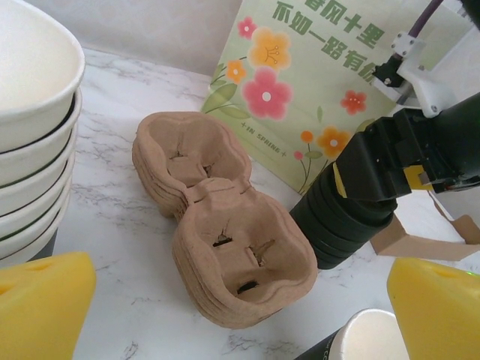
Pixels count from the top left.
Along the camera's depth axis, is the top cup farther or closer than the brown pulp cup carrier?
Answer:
Closer
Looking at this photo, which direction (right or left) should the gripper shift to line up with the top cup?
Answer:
Left
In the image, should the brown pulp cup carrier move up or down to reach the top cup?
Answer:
Up
